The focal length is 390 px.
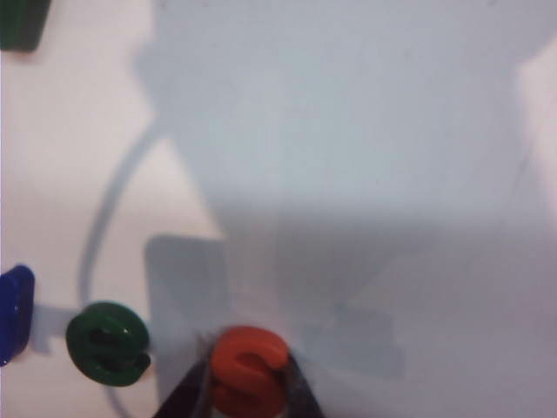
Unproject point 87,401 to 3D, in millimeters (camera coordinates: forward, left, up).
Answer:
(121, 60, -59)

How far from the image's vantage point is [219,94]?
8.3cm

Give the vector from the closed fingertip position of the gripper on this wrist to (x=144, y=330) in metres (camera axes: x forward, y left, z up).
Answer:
(0.011, 0.029, 0.004)

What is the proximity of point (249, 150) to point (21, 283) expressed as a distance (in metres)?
0.07

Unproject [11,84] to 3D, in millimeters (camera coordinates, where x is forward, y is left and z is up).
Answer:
(92, 63, 29)

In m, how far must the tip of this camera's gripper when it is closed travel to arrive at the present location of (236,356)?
0.007

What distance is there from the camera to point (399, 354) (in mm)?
95

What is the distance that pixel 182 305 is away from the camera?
103 millimetres

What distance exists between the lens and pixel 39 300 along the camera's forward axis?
112mm

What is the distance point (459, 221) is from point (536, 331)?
3.1 centimetres

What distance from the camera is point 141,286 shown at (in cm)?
10.3

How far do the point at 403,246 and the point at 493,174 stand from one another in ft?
0.07

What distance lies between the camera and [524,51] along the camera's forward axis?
70 millimetres

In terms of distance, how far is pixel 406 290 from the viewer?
0.292ft

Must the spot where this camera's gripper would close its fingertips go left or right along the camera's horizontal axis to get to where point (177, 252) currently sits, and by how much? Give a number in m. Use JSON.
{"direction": "left", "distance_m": 0.017}

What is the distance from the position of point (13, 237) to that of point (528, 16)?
128mm

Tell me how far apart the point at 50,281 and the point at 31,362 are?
0.03m

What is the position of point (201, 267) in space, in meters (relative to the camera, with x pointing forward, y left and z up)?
(0.098, 0.020, -0.015)

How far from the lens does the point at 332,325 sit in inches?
3.77

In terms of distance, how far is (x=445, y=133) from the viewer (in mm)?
77

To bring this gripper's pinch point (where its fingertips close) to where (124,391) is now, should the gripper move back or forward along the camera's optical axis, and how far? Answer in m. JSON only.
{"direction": "forward", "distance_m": 0.021}
